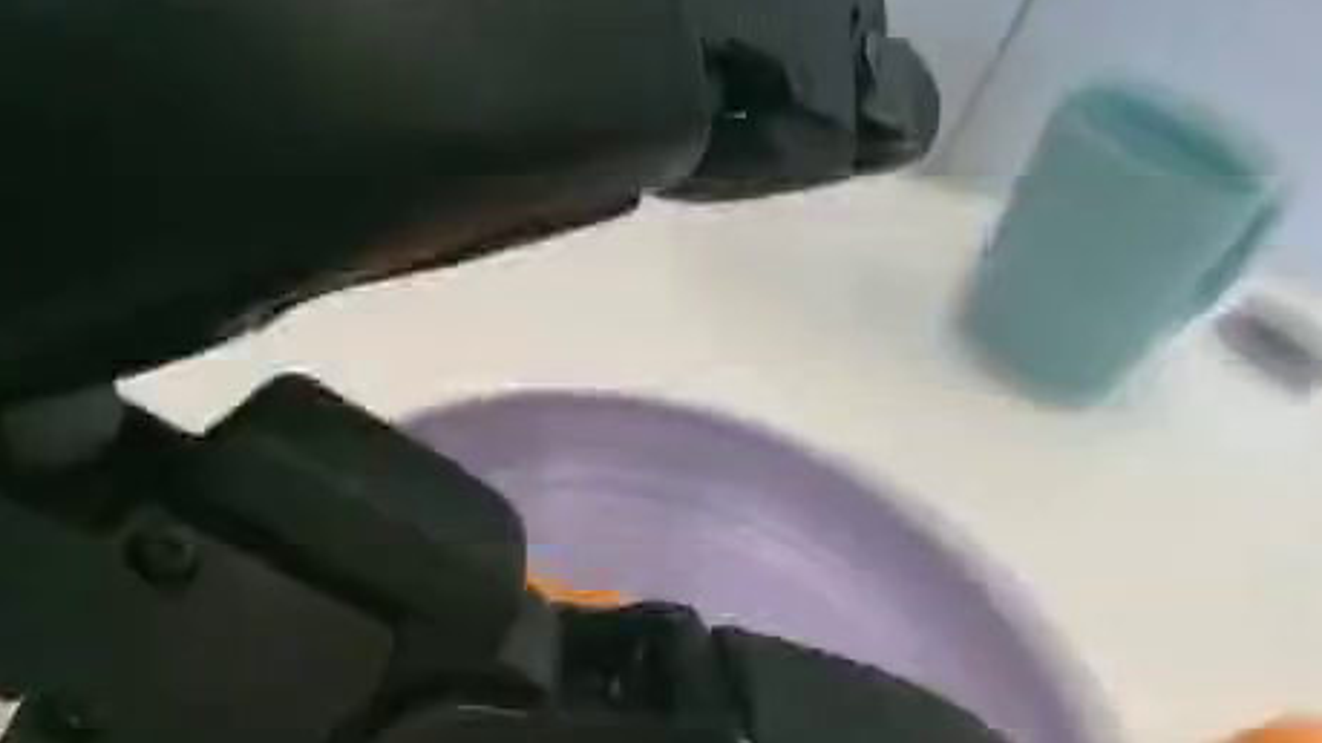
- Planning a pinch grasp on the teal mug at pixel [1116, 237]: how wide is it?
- 4.2 inches.
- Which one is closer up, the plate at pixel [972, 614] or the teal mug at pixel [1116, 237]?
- The plate.
